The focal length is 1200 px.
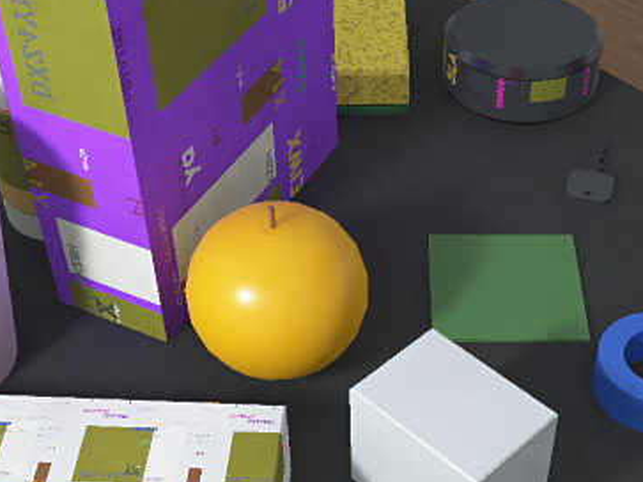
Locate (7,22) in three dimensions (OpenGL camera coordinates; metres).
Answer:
(-0.113, 0.079, -0.449)

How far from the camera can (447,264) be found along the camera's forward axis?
1.832 feet

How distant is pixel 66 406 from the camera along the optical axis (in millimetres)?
450

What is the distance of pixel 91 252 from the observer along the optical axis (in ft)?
1.687

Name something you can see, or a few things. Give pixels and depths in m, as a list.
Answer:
- box (30, 475): 0.426 m
- tile (505, 287): 0.546 m

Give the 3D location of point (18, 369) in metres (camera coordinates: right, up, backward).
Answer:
(-0.130, -0.055, -0.520)

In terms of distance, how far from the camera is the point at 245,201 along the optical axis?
556mm

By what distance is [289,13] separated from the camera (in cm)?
54.1

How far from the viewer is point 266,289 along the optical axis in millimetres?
465

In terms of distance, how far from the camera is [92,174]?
1.576 feet

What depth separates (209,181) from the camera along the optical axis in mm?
520
